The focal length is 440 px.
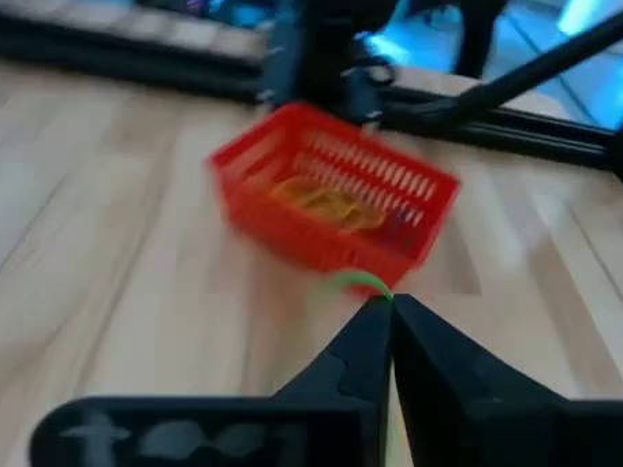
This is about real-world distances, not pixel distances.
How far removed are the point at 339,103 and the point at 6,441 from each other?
369mm

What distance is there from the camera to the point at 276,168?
36.9 centimetres

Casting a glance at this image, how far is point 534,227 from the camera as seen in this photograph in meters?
0.39

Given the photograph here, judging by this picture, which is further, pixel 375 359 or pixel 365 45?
pixel 365 45

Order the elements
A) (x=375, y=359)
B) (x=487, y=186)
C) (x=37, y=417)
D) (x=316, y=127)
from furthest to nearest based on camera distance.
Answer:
(x=487, y=186)
(x=316, y=127)
(x=37, y=417)
(x=375, y=359)

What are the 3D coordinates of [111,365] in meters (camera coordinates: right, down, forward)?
(-0.106, 0.070, 0.244)

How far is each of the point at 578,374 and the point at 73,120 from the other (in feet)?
1.44

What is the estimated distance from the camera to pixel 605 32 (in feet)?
1.28

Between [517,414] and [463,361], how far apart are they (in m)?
0.03

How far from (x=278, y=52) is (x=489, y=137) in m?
0.25

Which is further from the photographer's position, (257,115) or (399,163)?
(257,115)

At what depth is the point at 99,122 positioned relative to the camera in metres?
0.40

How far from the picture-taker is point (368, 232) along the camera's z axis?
1.127 feet

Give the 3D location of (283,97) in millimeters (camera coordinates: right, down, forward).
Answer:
(-26, -132, 435)

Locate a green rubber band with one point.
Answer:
[368,277]

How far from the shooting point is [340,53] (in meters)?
0.42

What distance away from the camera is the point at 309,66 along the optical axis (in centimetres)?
43.8

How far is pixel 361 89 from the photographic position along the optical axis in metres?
0.46
